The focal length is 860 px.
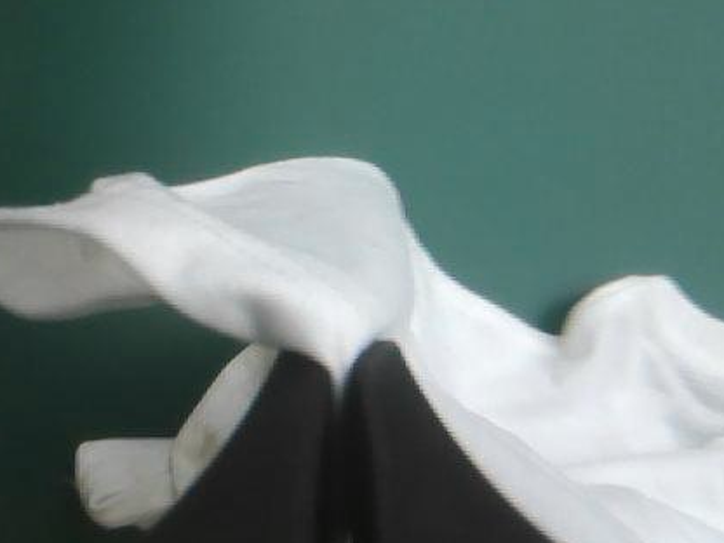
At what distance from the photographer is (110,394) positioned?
32.9 centimetres

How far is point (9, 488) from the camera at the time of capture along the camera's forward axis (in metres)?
0.314

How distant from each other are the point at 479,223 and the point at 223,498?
0.314 metres

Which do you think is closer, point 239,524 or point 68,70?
point 239,524

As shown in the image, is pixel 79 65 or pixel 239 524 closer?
pixel 239 524

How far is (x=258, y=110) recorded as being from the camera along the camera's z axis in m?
0.367

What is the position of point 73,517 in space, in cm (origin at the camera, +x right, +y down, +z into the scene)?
(-10.2, 8.7, 31.7)

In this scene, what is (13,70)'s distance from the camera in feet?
1.122

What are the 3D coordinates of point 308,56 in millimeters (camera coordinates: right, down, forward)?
(-24, -96, 378)

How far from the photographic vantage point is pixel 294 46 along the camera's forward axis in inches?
14.83

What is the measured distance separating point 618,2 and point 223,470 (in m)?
0.405

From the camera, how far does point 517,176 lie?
39.5cm

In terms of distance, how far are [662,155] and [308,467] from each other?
1.217ft

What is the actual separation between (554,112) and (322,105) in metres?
0.113

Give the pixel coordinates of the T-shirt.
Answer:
(312, 272)

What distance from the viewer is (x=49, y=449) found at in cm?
32.0

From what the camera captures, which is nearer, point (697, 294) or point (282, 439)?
point (282, 439)

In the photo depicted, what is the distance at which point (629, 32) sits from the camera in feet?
1.407
